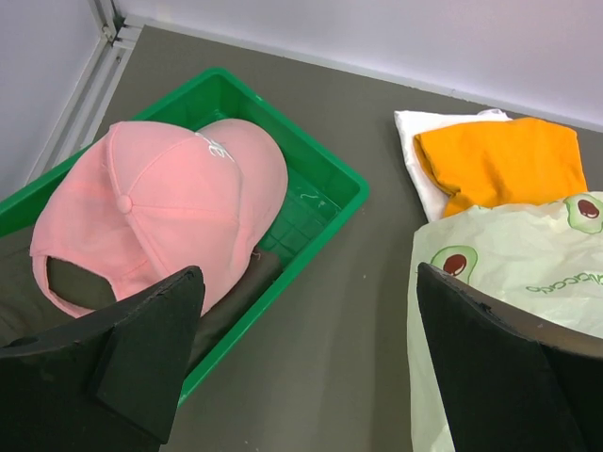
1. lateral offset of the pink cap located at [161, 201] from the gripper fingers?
0.119 m to the left
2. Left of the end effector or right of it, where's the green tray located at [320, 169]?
Right
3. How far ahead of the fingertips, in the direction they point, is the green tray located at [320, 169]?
Approx. 0.252 m
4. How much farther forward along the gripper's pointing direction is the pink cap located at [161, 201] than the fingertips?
Approx. 0.122 m
